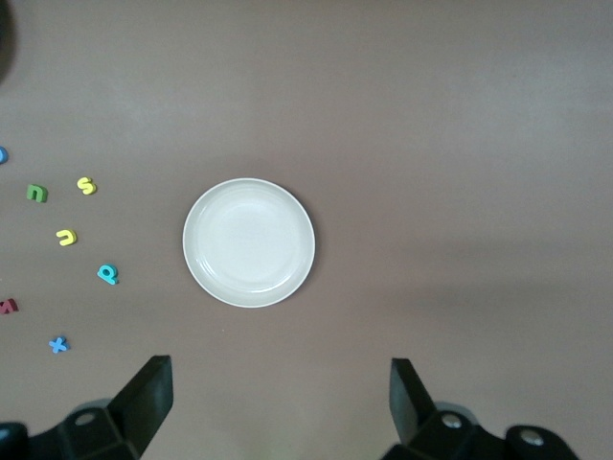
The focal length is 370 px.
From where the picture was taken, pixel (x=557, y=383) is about 24 inches away.
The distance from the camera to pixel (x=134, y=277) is 23 inches.
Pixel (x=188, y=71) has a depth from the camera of 21 inches.
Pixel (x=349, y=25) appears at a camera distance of 20 inches.
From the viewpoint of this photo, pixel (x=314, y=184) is 22 inches away.
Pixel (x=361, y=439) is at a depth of 25 inches.
